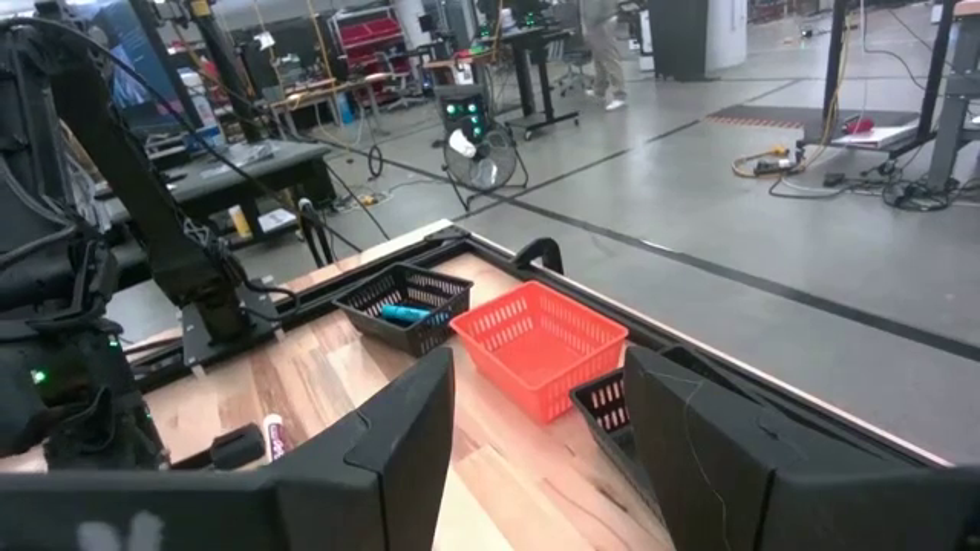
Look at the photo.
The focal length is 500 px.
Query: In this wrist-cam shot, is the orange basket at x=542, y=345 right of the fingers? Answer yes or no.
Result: yes
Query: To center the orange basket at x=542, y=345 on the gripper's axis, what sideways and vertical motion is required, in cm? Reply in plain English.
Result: Shift 4 centimeters right and 20 centimeters down.
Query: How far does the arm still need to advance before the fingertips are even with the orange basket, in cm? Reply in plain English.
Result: 38 centimeters in the pointing direction.
